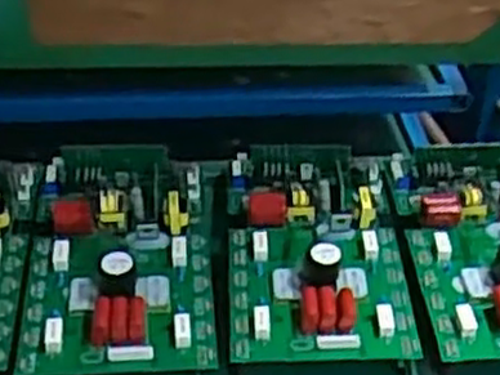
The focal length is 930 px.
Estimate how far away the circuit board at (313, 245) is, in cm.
68.6
